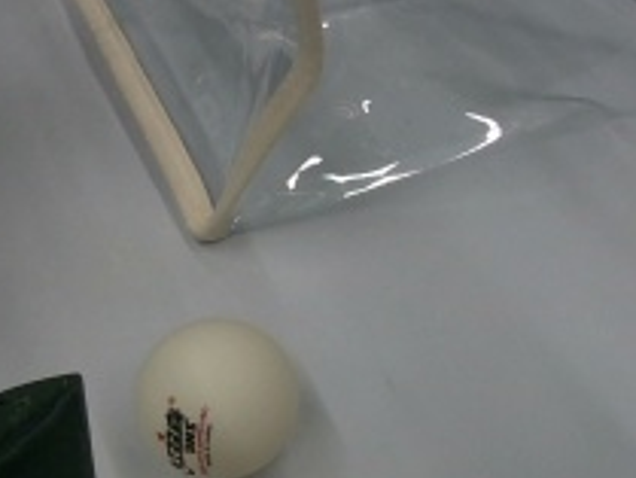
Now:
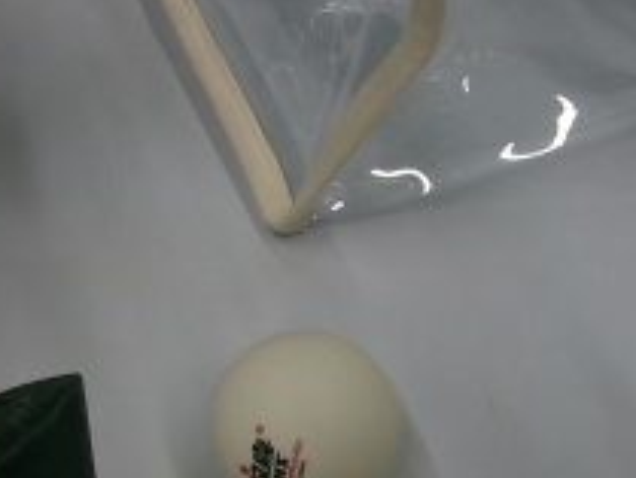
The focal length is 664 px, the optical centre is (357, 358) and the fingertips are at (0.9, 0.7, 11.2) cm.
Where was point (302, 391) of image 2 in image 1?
[209, 368]
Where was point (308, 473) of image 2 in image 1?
[215, 435]
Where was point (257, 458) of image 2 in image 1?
[170, 425]
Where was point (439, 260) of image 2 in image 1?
[347, 259]
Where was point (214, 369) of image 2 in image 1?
[141, 358]
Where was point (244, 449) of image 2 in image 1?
[160, 418]
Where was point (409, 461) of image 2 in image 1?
[312, 428]
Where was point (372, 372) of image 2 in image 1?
[276, 353]
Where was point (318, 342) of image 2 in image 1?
[227, 329]
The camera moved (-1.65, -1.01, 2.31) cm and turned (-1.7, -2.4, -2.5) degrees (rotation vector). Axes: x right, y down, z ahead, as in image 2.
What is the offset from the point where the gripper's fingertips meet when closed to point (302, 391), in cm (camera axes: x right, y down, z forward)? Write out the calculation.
In image 1: (209, 368)
Lens distortion: small
With the camera's turn undone = (209, 368) rotated by (1.7, 2.4, 2.5) degrees = (238, 342)
Parallax in x = 238 - 302 = -64 px
Pixels from centre = 238 - 357 = -119 px
Depth = (focal length * move right - pixels from centre * move ahead) / parallax = (664 * (-1.65) - (-119) * 2.31) / (-64) = (-1095.6 - (-274.89)) / (-64) = -820.71 / (-64) = 12.8 cm
Right of the camera = (x - centre x) * depth / focal length = (302 - 357) * 12.8 / 664 = -1.1 cm
Down from the camera = (y - centre y) * depth / focal length = (391 - 358) * 12.8 / 664 = 0.6 cm
Offset = (right, down, depth) - fingertips = (-1.1, 0.6, 12.8) - (0.9, 0.7, 11.2) = (-2.0, -0.1, 1.6) cm
If I closed now, would that point be between the fingertips? no
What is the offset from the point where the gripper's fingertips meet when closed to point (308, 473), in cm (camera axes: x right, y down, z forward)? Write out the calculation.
In image 1: (215, 435)
Lens distortion: small
With the camera's turn undone = (215, 435) rotated by (1.7, 2.4, 2.5) degrees = (241, 409)
Parallax in x = 241 - 308 = -67 px
Pixels from centre = 241 - 357 = -116 px
Depth = (focal length * move right - pixels from centre * move ahead) / parallax = (664 * (-1.65) - (-116) * 2.31) / (-67) = (-1095.6 - (-267.96)) / (-67) = -827.64 / (-67) = 12.4 cm
Right of the camera = (x - centre x) * depth / focal length = (308 - 357) * 12.4 / 664 = -0.9 cm
Down from the camera = (y - centre y) * depth / focal length = (473 - 358) * 12.4 / 664 = 2.1 cm
Offset = (right, down, depth) - fingertips = (-0.9, 2.1, 12.4) - (0.9, 0.7, 11.2) = (-1.8, 1.4, 1.2) cm
If I closed now, would that point be between the fingertips? maybe
